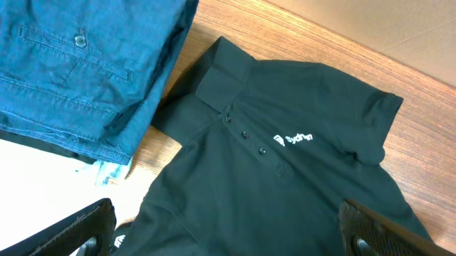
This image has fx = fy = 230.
Counting only the direction the gripper points, the black cloth at (249,191) is ahead of the jaw tips by 0.208 metres.
To be level with the dark cloth at (29,141), the gripper must still advance 0.194 metres.
The left/right displacement of the black cloth at (249,191) relative to the tool tip is 0.034 metres right.
Relative to the jaws, the side-to-side position of the dark cloth at (29,141) is 0.264 metres left.
